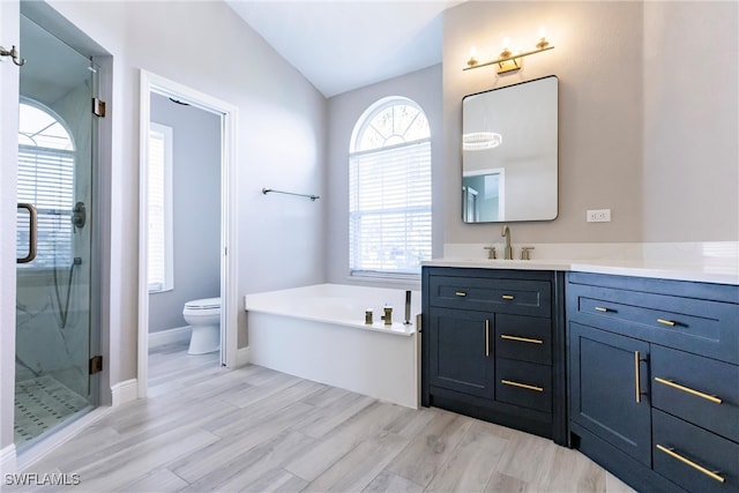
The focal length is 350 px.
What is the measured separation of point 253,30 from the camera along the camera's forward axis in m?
3.10

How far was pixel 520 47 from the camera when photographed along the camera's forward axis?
237 cm

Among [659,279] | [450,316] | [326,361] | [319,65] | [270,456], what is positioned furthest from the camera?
[319,65]

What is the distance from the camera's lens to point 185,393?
93.4 inches

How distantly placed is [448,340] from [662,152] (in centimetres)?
154

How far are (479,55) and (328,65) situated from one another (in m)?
1.52

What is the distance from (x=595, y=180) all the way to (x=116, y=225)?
2.95 m

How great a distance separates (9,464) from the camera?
1.48 metres

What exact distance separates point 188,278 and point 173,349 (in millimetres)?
759

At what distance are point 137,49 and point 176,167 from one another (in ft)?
5.04

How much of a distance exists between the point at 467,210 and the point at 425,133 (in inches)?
43.0

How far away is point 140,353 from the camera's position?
230 centimetres

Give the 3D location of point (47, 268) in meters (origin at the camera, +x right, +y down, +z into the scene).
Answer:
(-1.85, 0.13, 2.02)

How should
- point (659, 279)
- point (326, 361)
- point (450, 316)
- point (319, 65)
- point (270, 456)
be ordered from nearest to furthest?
point (659, 279) → point (270, 456) → point (450, 316) → point (326, 361) → point (319, 65)

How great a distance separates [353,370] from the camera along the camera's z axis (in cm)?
240

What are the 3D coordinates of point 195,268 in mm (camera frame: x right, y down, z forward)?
(-1911, 241, 3861)

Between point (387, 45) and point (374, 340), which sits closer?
point (374, 340)

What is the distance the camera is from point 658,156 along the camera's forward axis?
1910mm

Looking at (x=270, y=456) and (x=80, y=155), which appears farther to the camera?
(x=80, y=155)

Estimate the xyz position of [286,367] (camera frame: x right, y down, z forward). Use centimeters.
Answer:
(-65, 96, 277)

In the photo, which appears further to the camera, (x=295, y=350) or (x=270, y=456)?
(x=295, y=350)

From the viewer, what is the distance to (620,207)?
6.79 feet

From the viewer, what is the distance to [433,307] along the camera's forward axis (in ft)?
7.05
